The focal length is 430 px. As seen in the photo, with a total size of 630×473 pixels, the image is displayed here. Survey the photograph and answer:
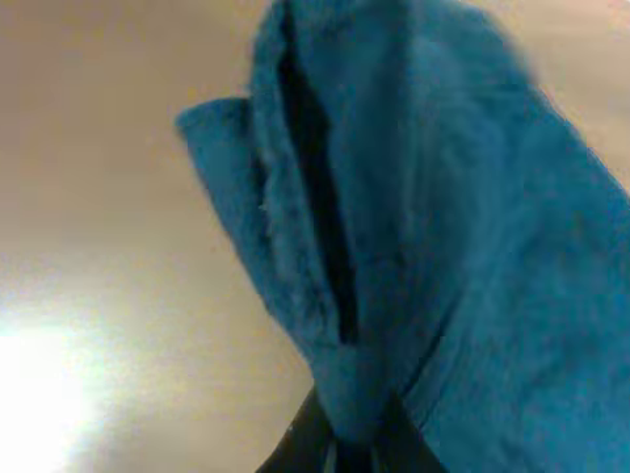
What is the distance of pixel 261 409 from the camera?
235mm

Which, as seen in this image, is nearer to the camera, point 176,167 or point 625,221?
point 625,221

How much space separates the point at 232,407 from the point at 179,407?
1.19 inches

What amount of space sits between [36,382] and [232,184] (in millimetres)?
158

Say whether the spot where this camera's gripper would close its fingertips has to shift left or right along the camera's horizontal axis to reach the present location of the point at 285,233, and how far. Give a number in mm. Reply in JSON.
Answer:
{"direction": "left", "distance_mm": 25}

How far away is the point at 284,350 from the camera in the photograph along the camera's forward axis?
0.24 metres

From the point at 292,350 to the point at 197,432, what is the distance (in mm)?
67

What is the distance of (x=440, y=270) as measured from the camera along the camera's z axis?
23.3 cm

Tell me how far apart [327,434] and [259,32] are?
27.4 cm

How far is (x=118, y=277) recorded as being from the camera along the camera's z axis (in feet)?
0.86

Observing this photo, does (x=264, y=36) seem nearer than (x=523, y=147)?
No

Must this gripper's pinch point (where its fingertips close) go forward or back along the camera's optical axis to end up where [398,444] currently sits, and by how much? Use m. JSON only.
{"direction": "back", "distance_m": 0.035}

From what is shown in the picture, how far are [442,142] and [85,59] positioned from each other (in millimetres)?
241

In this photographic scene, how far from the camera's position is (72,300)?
0.860 ft

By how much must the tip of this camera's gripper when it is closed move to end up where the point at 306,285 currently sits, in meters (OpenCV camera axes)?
(-0.012, -0.007, 0.149)

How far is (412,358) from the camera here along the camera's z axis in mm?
227

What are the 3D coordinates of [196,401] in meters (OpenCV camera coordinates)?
(-0.065, 0.091, 0.241)

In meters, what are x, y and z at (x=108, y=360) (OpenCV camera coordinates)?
(-0.117, 0.071, 0.252)

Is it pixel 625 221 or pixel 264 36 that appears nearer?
pixel 625 221

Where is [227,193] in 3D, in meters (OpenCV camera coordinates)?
(-0.052, -0.026, 0.262)

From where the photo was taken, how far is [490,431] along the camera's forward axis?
214 millimetres

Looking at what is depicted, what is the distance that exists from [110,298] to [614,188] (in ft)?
0.98

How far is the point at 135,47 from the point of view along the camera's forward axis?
292 mm

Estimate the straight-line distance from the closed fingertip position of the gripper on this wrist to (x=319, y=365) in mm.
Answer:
145

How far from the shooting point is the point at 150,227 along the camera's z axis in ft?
0.87
